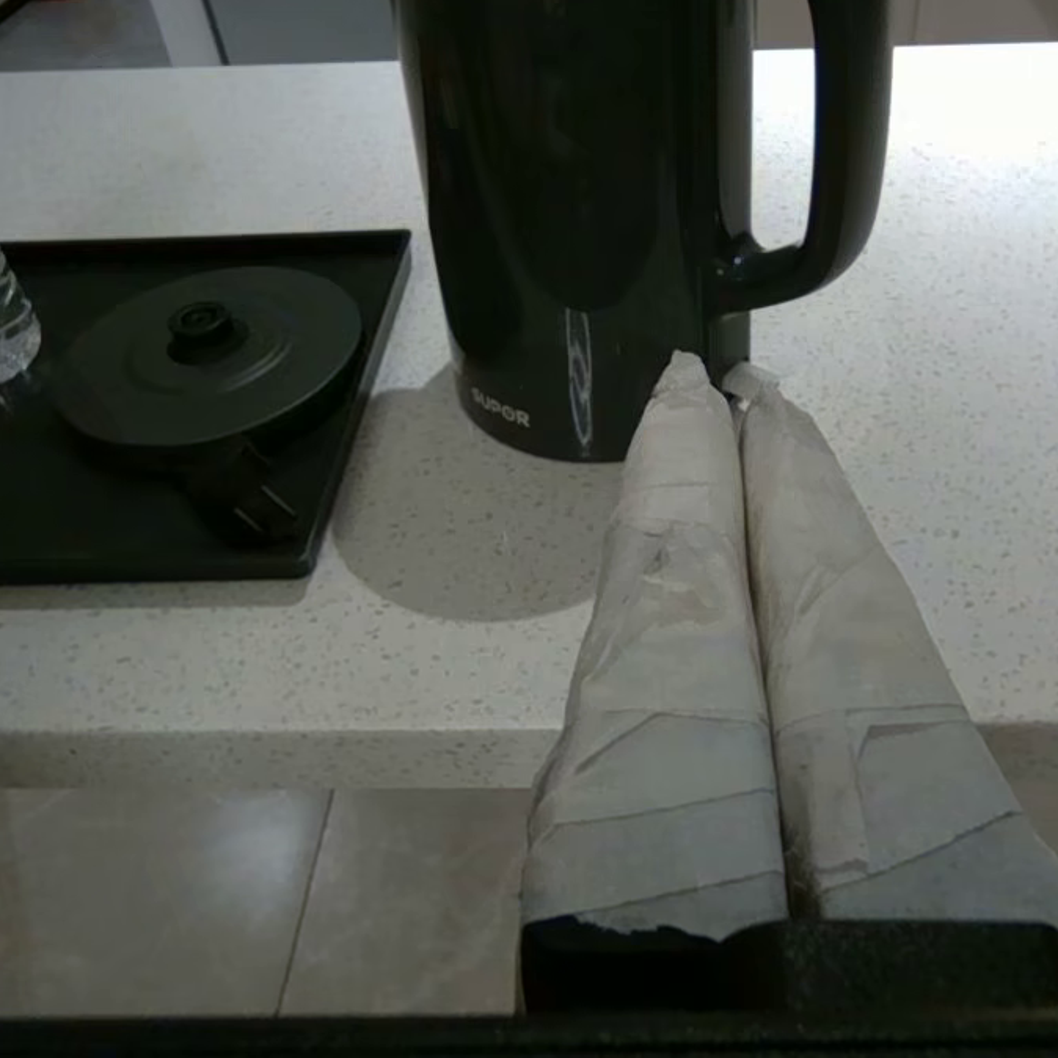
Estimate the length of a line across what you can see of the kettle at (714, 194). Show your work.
Real size ≈ 16.4 cm
Edge pixels: (426, 194), (879, 194)
Size in the image = 879 − 426 = 453 px
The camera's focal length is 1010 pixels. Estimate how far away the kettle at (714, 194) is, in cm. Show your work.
Distance = focal length × real size / size in the image = 1010 × 16.4 / 453 = 36.6 cm
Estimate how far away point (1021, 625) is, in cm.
36.4
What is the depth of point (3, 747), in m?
0.353
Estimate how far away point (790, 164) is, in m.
0.625
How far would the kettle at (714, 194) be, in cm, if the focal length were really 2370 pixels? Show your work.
Distance = focal length × real size / size in the image = 2370 × 16.4 / 453 = 85.8 cm
